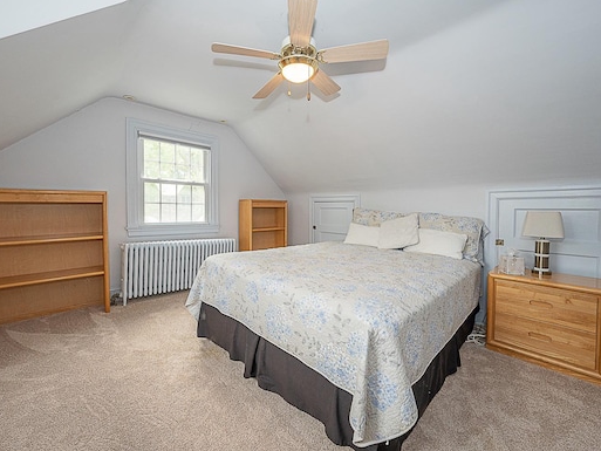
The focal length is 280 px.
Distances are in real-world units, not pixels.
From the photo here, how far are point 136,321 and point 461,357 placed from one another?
2.86 m

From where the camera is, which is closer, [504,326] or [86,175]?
[504,326]

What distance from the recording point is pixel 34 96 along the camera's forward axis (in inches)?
70.1

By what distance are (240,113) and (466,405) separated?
3.46 m

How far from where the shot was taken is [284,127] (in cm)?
343

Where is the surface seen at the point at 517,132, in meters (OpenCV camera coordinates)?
(1.74, -0.76, 2.34)

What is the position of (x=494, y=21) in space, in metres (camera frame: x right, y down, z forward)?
(1.14, -1.22, 1.69)

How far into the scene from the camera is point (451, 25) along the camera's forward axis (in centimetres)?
177

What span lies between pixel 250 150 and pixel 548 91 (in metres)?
3.45

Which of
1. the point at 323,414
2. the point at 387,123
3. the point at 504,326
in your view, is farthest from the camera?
the point at 387,123

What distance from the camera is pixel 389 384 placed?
1.19 metres

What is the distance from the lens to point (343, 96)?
2646mm

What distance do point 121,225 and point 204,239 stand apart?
1013 mm

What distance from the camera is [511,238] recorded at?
2821 mm

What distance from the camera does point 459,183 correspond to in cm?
310

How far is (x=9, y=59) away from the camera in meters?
1.22

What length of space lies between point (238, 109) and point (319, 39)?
5.39 ft

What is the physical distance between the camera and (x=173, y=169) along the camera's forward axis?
3.59 meters

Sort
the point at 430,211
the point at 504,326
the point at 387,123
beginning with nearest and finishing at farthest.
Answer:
the point at 504,326 < the point at 387,123 < the point at 430,211

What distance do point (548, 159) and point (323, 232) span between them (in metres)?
2.72

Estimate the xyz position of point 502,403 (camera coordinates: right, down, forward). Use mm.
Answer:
(1163, 1033, 1735)

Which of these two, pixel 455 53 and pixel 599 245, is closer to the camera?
pixel 455 53

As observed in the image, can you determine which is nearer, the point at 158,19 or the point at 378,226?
the point at 158,19
